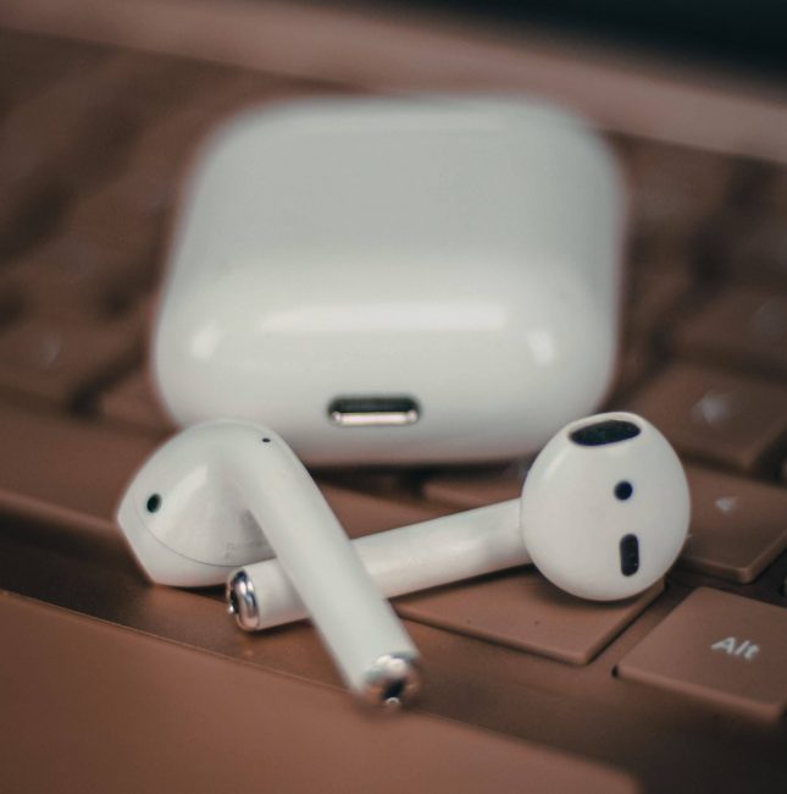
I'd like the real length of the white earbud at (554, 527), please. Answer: 40 millimetres
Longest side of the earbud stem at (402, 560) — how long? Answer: 26 millimetres
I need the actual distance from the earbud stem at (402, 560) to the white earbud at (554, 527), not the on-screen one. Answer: 14 millimetres
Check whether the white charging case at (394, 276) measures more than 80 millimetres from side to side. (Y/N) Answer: N
